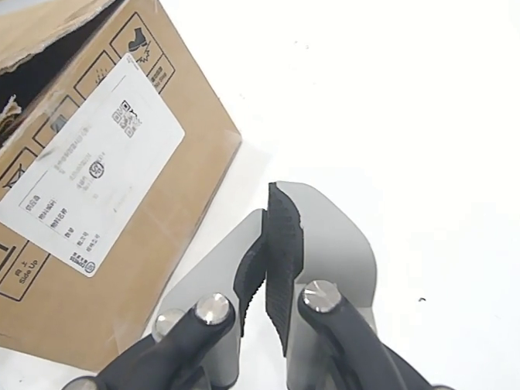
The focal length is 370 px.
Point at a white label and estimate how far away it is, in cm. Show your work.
Position in the image: (73, 201)
Opposite edges: (39, 246), (160, 97)
Apparent size = sqrt((160 - 39)^2 + (246 - 97)^2) = 192 px
Physical size: about 12.5 cm
Depth = focal length * physical size / apparent size = 370 * 12.5 / 192 = 24.1 cm
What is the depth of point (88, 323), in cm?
24.2
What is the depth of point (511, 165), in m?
0.25
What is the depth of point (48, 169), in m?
0.20
